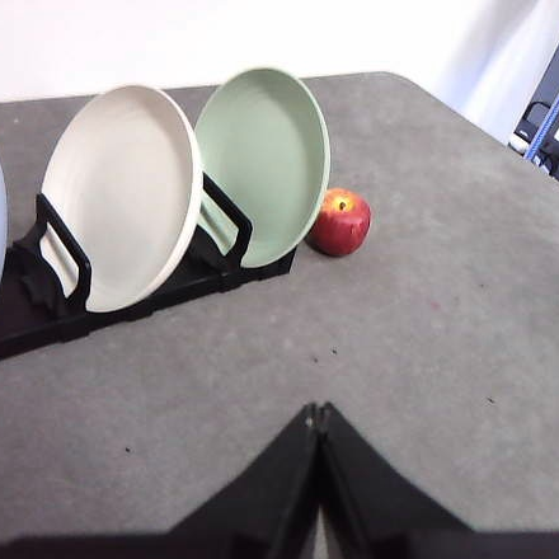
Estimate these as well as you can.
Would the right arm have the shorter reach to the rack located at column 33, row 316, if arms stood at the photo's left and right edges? No.
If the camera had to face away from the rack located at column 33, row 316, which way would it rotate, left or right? Right.
